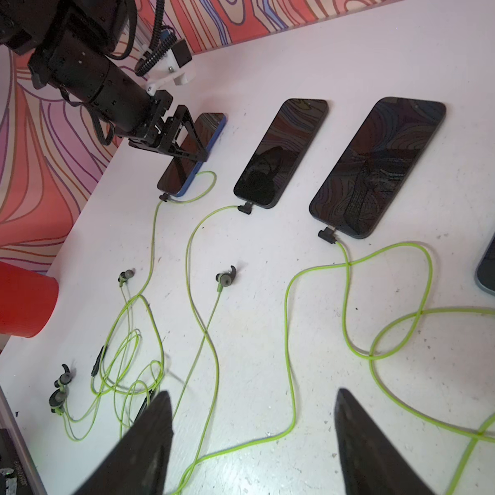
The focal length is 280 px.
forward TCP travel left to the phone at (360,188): 0.217 metres.
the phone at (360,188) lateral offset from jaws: Right 0.106 metres.
